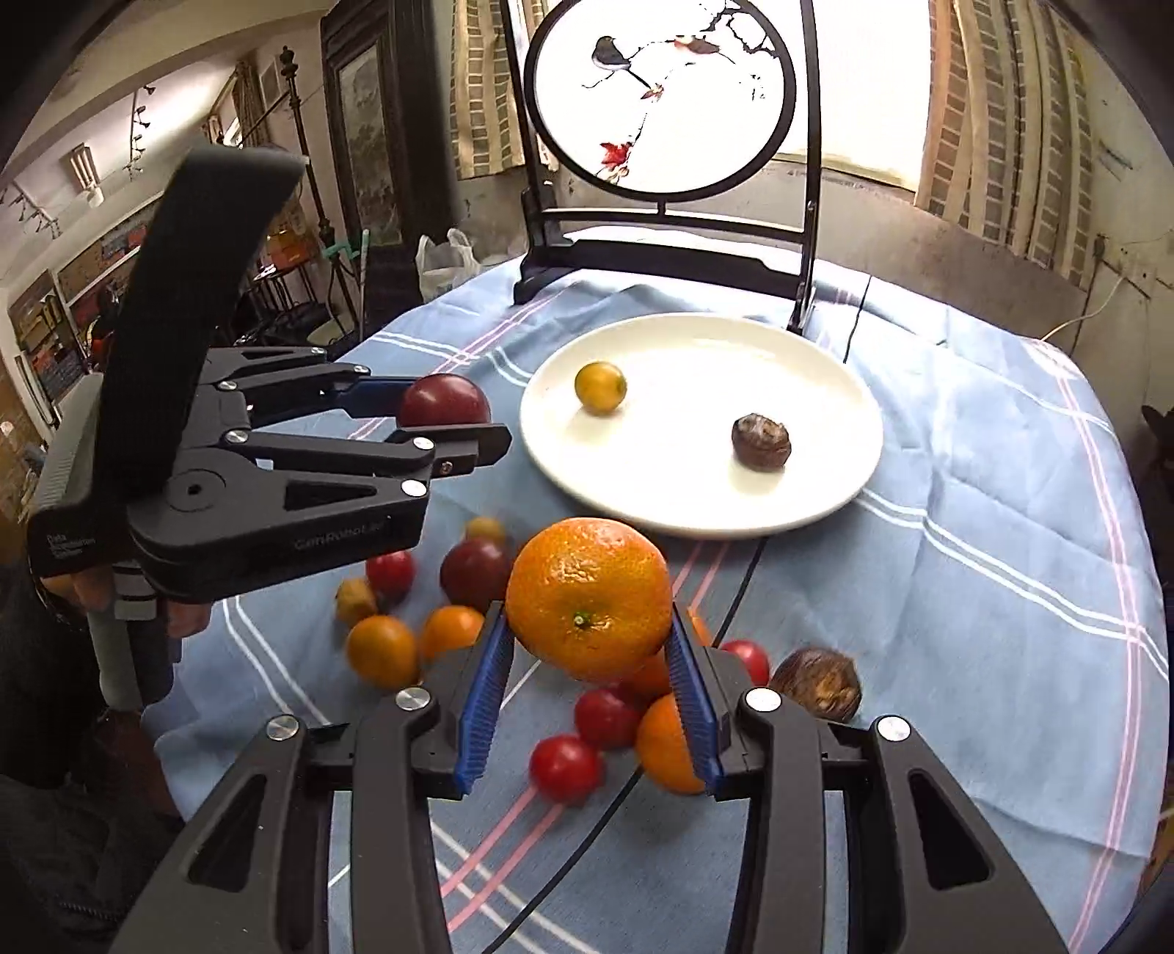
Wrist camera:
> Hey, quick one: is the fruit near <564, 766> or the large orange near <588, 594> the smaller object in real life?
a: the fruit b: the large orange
a
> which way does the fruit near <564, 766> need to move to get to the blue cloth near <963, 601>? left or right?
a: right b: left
a
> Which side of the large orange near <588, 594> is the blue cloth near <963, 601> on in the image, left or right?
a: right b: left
a
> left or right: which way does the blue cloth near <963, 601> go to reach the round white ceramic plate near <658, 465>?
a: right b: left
b
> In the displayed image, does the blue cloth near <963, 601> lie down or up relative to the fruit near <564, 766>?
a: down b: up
b
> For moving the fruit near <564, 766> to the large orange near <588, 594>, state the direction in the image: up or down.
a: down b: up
b
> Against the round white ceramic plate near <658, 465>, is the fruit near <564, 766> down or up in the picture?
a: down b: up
a
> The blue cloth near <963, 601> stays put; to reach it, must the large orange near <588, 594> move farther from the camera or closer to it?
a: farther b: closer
a
